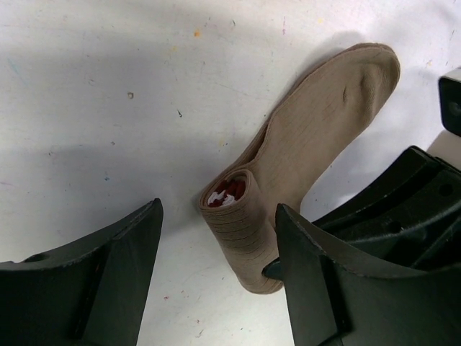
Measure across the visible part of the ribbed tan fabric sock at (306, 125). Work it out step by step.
Actual span ≈ 16.6 cm
Edge pixels: (229, 261), (351, 47)
Span in pixels = √((351 − 229)² + (261 − 47)²) = 246 px
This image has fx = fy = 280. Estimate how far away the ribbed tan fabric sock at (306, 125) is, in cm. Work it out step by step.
Distance = focal length × actual span / span in pixels = 280 × 16.6 / 246 = 18.9 cm
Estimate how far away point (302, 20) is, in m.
0.169
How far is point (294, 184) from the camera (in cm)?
21.6
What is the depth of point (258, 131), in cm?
17.4
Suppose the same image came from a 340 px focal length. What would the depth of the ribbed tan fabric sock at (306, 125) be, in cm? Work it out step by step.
Distance = focal length × actual span / span in pixels = 340 × 16.6 / 246 = 22.9 cm
